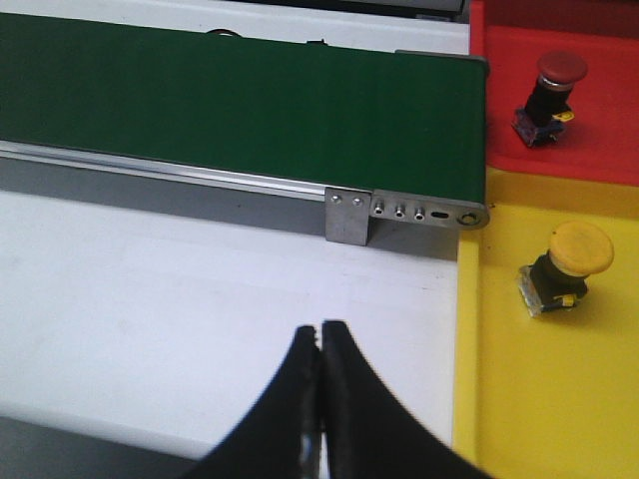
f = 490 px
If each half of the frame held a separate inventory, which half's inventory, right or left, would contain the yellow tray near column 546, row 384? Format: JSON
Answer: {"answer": "right"}
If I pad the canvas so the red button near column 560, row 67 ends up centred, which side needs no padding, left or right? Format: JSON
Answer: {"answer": "left"}
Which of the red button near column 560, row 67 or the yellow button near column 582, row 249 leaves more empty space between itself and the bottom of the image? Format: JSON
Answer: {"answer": "the red button"}
